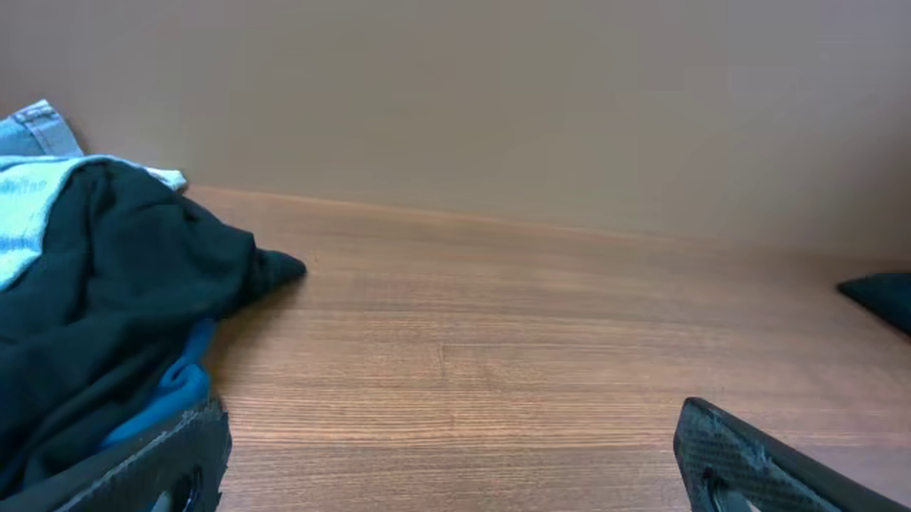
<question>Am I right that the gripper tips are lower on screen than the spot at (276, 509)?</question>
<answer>No.</answer>
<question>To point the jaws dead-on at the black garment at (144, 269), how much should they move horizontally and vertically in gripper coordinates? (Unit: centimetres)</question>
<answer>Aligning the claw with the black garment at (144, 269) in the end effector's frame takes 20.2 centimetres left and 6.6 centimetres down.</answer>
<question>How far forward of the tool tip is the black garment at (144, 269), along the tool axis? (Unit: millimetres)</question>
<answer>Around 191 millimetres forward.</answer>
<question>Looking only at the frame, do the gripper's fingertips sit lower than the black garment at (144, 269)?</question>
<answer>Yes.</answer>
